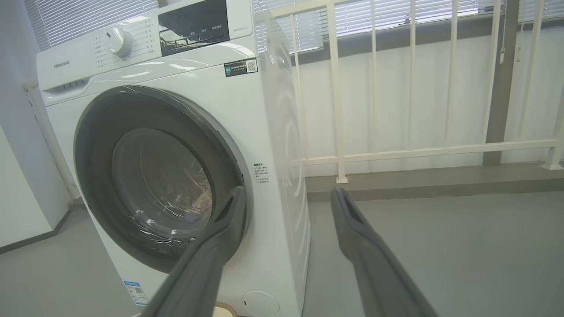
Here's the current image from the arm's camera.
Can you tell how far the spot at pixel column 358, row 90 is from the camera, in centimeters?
Maybe 128.5 centimeters.
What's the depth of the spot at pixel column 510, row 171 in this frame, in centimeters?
That's 118.5 centimeters.
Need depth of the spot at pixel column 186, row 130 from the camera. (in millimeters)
The camera is 437 millimeters from the spot at pixel column 186, row 130.
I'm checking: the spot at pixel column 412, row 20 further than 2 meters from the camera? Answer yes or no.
no
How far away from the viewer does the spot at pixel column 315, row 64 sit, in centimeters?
The camera is 127.9 centimeters from the spot at pixel column 315, row 64.
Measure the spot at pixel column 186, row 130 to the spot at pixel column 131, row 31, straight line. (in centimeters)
Around 24.1 centimeters.
